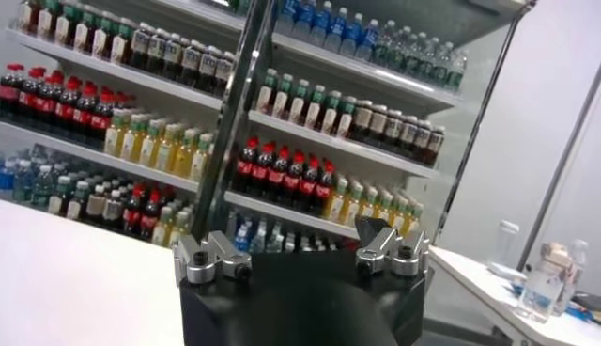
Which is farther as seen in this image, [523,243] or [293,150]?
[523,243]

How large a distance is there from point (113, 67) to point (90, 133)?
0.29 meters

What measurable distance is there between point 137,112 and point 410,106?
1.31m

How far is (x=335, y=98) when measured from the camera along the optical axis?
1.35 metres

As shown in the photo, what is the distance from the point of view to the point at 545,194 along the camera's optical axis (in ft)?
6.70

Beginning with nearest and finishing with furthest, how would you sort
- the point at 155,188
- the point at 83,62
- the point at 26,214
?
the point at 26,214 → the point at 83,62 → the point at 155,188

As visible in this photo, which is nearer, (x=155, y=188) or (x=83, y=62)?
(x=83, y=62)

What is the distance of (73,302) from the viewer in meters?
0.35

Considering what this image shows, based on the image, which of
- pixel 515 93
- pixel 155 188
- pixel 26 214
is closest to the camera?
pixel 26 214

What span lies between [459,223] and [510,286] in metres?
1.04

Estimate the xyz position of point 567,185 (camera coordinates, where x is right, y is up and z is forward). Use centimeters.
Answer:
(173.9, -5.9, 203.3)

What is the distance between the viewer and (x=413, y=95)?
142.8 centimetres

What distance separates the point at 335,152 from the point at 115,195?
1048 millimetres

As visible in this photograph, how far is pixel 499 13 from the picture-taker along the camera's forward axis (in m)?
1.25

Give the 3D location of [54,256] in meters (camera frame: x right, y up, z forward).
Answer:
(-0.329, -0.105, 0.408)

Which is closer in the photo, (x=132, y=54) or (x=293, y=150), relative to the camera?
(x=132, y=54)

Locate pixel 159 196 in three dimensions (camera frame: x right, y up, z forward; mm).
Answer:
(-631, -84, 1352)

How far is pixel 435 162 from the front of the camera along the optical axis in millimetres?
1420

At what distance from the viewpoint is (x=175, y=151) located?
1.32 meters

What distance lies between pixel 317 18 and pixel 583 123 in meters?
1.87

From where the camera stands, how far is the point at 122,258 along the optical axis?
45.4cm

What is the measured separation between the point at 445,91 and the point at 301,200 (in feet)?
2.63

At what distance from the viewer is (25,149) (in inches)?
56.96
